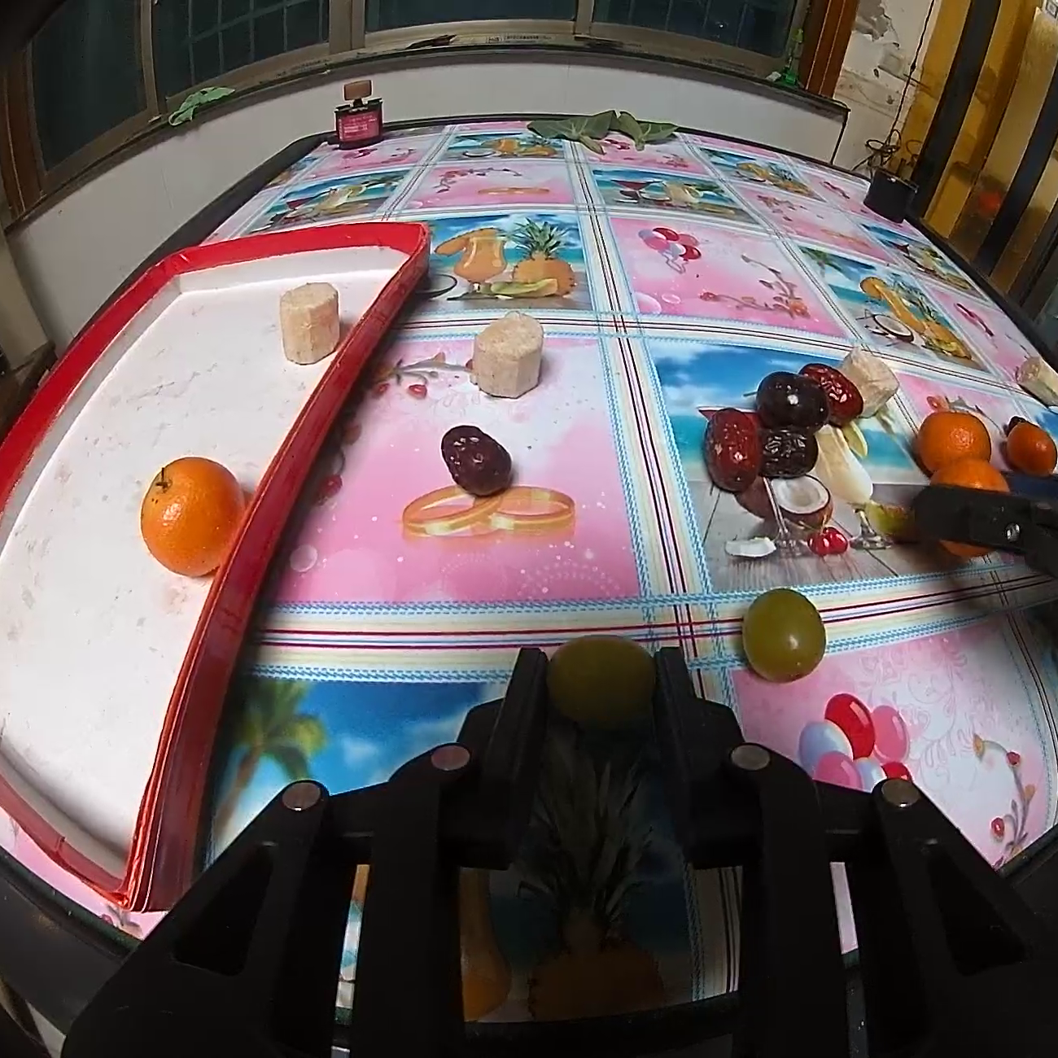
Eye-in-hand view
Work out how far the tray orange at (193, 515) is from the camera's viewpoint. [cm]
10.8 cm.
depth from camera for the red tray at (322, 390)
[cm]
13.9 cm.
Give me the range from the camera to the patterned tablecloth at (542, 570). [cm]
14.6 cm.
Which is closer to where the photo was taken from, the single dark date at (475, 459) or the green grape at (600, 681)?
The green grape.
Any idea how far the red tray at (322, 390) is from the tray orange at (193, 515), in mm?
58 mm.
